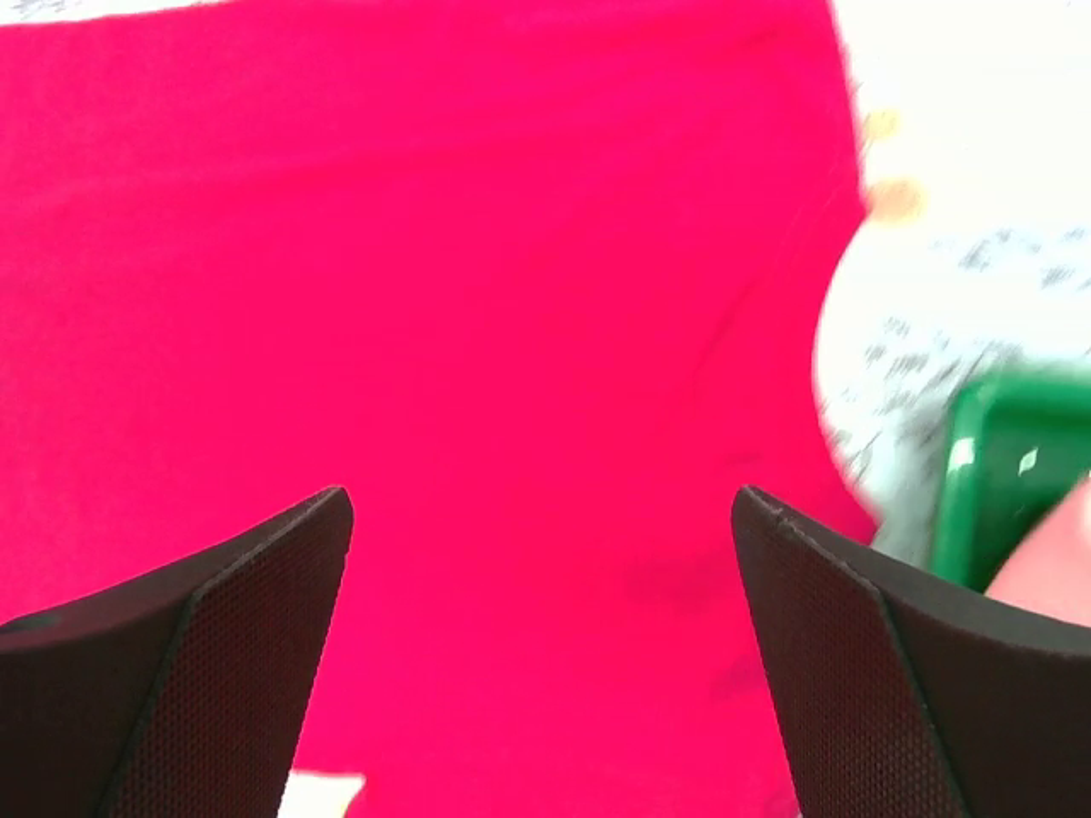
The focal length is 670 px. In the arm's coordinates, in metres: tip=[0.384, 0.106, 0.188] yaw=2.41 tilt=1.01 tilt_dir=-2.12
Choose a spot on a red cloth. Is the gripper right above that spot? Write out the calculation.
Red cloth: pixel (445, 307)
Going straight down, the gripper lands at: (650, 495)
Error right in the picture: about -0.107 m
Error up in the picture: about 0.099 m
Picture right, in the arm's axes = (cos(yaw), sin(yaw)) = (cos(2.41), sin(2.41)) = (-0.744, 0.668)
Picture up, in the arm's axes = (-sin(yaw), cos(yaw)) = (-0.668, -0.744)
Move = error right * picture right + error up * picture up = -0.107 * (-0.744, 0.668) + 0.099 * (-0.668, -0.744) = (0.013, -0.145) m
Goal = tip + move = (0.384, 0.106) + (0.013, -0.145) = (0.397, -0.039) m
Length of the move = sqrt(0.013^2 + (-0.145)^2) = 0.146 m
Lined up (within 0.02 m)? 0.146 >= 0.02, so no
